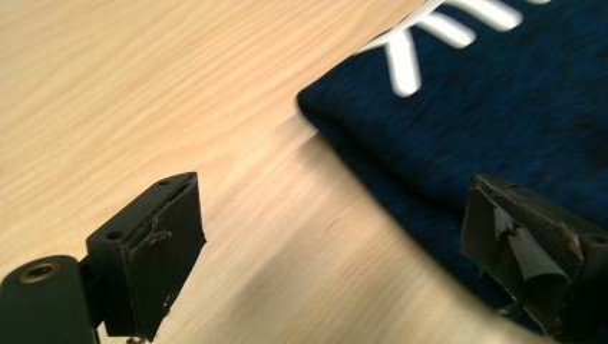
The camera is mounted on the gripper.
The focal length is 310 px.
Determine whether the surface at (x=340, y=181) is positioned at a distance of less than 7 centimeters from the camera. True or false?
False.

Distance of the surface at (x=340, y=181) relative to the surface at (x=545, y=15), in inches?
5.5 inches.

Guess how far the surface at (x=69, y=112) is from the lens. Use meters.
0.173 meters.

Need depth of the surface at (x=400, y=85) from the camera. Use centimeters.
13.6 centimeters.

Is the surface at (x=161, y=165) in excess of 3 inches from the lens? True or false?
True.

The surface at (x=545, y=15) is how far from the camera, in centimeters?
16.1 centimeters.

